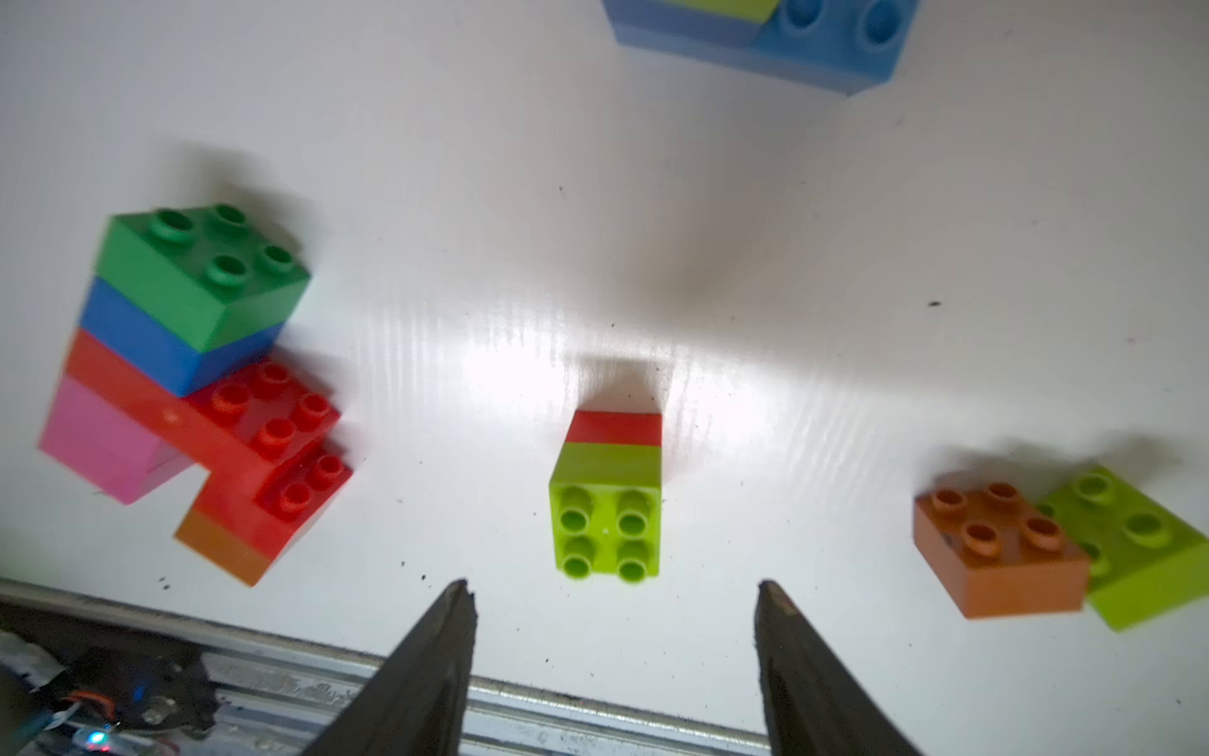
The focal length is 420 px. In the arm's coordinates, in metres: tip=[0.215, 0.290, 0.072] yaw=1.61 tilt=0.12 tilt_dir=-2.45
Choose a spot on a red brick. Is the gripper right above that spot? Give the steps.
Red brick: pixel (614, 426)
Spot straight below the gripper: (621, 527)
Gap right in the picture ≈ -0.004 m
Gap up in the picture ≈ 0.014 m
Picture right, in the arm's axes = (cos(yaw), sin(yaw)) = (cos(1.61), sin(1.61)) = (-0.039, 0.999)
Picture up, in the arm's axes = (-sin(yaw), cos(yaw)) = (-0.999, -0.039)
Move = gap right × picture right + gap up × picture up = -0.004 × (-0.039, 0.999) + 0.014 × (-0.999, -0.039) = (-0.014, -0.005) m
Goal = tip + move = (0.215, 0.290) + (-0.014, -0.005) = (0.201, 0.285) m
Length of the move = √((-0.014)² + (-0.005)²) = 0.015 m
Lined up (within 0.02 m)? 0.015 < 0.02, so yes
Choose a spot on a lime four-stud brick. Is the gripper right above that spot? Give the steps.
Lime four-stud brick: pixel (606, 516)
Spot straight below the gripper: (621, 527)
Gap right in the picture ≈ -0.004 m
Gap up in the picture ≈ 0.001 m
Picture right, in the arm's axes = (cos(yaw), sin(yaw)) = (cos(1.61), sin(1.61)) = (-0.039, 0.999)
Picture up, in the arm's axes = (-sin(yaw), cos(yaw)) = (-0.999, -0.039)
Move = gap right × picture right + gap up × picture up = -0.004 × (-0.039, 0.999) + 0.001 × (-0.999, -0.039) = (-0.001, -0.004) m
Goal = tip + move = (0.215, 0.290) + (-0.001, -0.004) = (0.214, 0.286) m
Length of the move = √((-0.001)² + (-0.004)²) = 0.004 m
Lined up (within 0.02 m)? 0.004 < 0.02, so yes
